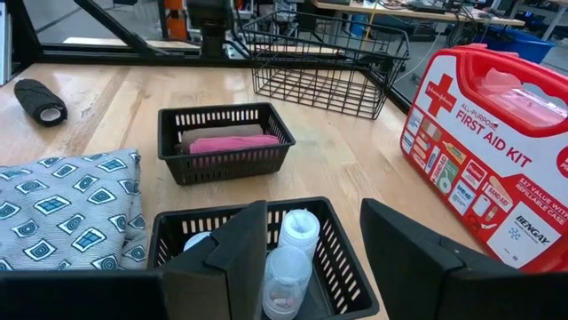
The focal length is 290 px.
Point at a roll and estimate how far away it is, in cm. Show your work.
Location: (42, 103)
Endpoints: (28, 113), (50, 92)
Size in the image = √((50 - 28)² + (113 - 92)²) = 30 px
True size ≈ 4.3 cm
Distance = focal length × true size / size in the image = 290 × 4.3 / 30 = 41.6 cm
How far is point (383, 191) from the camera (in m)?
0.373
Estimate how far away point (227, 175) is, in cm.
35.8
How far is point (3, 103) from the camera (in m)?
0.455
